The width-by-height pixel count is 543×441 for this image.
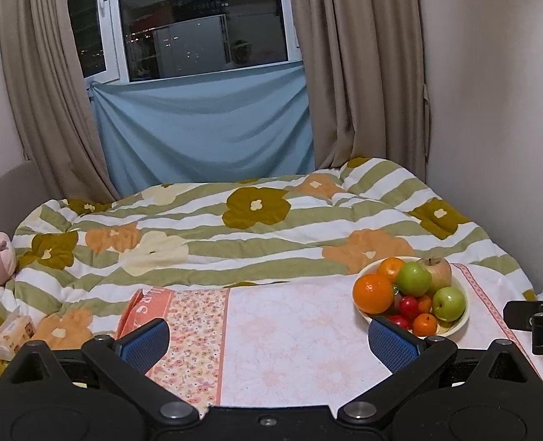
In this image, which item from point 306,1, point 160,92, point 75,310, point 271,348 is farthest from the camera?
point 160,92

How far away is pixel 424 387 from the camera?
0.226 feet

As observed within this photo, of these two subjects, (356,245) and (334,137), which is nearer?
(356,245)

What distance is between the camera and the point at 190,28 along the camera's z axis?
1.378 m

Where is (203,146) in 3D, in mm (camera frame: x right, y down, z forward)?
(-362, -402, 1625)

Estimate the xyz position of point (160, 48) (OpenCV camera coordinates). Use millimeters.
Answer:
(-581, -932, 1399)

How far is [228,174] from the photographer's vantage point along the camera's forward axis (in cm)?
170.0

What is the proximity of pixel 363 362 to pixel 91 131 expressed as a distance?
160.1 centimetres

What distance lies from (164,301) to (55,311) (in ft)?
1.877

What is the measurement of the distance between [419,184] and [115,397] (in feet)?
4.357

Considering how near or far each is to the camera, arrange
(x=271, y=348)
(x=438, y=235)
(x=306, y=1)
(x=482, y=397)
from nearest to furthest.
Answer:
1. (x=482, y=397)
2. (x=271, y=348)
3. (x=438, y=235)
4. (x=306, y=1)

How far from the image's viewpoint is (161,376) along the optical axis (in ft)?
1.271

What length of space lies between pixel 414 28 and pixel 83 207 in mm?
1888

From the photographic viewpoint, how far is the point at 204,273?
922 millimetres

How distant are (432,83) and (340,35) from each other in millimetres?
536

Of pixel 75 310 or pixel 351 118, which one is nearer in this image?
pixel 75 310

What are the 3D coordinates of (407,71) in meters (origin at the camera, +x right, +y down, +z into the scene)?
(0.687, -0.779, 1.351)

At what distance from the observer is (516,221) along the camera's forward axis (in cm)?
93.3

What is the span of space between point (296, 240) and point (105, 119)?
49.77 inches

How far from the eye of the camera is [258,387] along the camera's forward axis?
0.367 m

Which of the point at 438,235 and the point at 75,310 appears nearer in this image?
the point at 75,310

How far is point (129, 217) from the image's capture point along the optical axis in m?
1.264

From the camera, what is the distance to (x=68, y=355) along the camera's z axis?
0.265 feet
